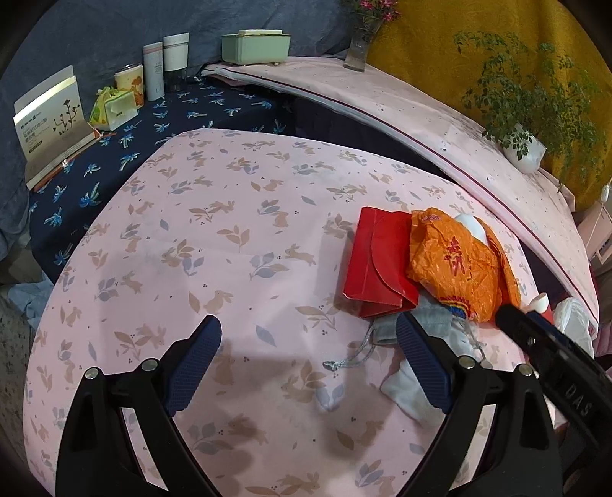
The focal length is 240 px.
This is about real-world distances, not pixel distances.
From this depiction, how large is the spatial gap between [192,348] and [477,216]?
0.42 m

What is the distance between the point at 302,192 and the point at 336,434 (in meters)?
0.25

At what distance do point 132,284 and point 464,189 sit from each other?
0.52 meters

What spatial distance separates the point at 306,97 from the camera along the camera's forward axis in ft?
1.50

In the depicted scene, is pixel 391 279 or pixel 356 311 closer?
pixel 391 279

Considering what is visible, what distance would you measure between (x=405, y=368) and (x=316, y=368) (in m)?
0.07

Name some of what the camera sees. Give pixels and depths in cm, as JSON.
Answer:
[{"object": "pink table", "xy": [191, 237], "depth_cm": 21.6}, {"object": "orange plastic bag", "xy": [459, 267], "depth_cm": 15.9}, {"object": "red envelope", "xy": [378, 267], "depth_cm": 16.8}]

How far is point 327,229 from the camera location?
240 mm

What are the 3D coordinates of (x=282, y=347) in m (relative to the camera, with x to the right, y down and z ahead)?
(-0.019, 0.075, 0.166)

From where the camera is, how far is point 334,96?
42.6 cm

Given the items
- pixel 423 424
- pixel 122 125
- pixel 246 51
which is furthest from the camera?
pixel 246 51

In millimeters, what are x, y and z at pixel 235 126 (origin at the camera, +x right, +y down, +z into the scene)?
(-161, -276, 464)

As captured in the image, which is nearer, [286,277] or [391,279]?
[391,279]

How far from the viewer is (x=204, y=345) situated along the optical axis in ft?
0.30

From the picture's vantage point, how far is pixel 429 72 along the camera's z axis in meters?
0.71

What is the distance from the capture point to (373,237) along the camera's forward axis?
0.18 meters

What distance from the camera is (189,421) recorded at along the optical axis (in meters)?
0.12

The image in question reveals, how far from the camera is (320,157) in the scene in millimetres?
325
